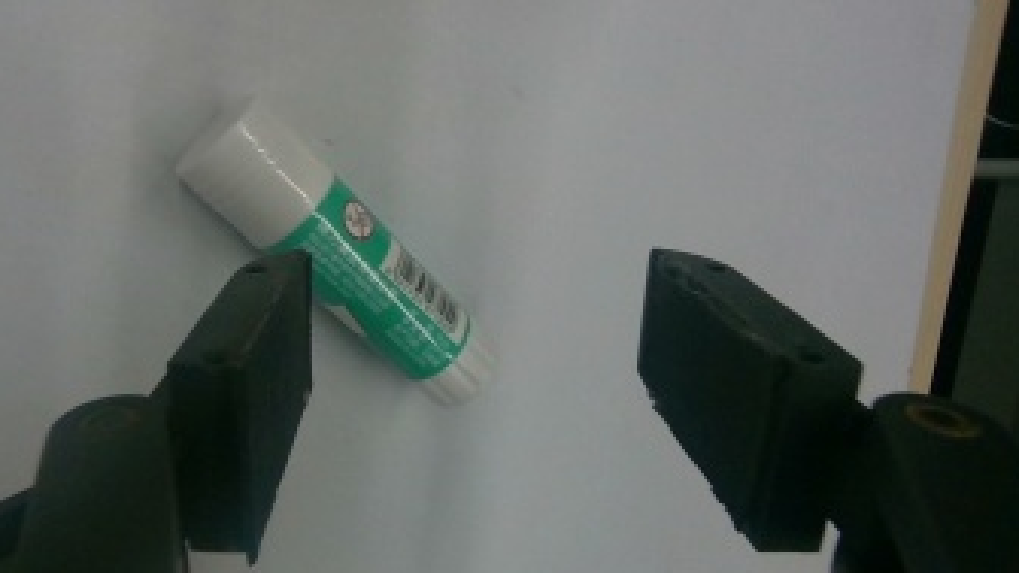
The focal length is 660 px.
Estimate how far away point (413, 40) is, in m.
0.182
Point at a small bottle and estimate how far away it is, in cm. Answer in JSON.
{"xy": [250, 168], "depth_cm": 14.1}
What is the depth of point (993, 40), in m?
0.403
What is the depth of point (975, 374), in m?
1.312
